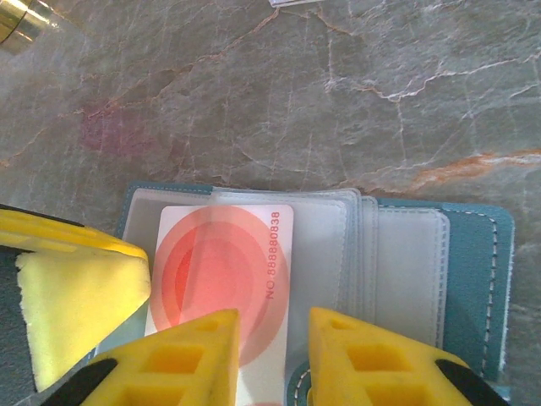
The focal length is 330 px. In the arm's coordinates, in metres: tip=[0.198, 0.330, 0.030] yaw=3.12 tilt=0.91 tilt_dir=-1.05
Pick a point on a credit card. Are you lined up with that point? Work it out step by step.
Credit card: at (224, 255)
Going straight down, the gripper lands at: (283, 323)
Offset right in the image ~ -0.019 m
Offset up in the image ~ 0.021 m
Image right, in the arm's axes = (cos(yaw), sin(yaw)) = (cos(3.12), sin(3.12)) = (-1.000, 0.022)
Image up, in the arm's axes = (-sin(yaw), cos(yaw)) = (-0.022, -1.000)
Move = offset right * image right + offset up * image up = -0.019 * (-1.000, 0.022) + 0.021 * (-0.022, -1.000) = (0.019, -0.021) m
Goal = tip + move = (0.198, 0.330) + (0.019, -0.021) = (0.217, 0.309) m
Length of the move = sqrt(0.019**2 + (-0.021)**2) = 0.028 m
Lined up (within 0.02 m)? 0.028 >= 0.02, so no
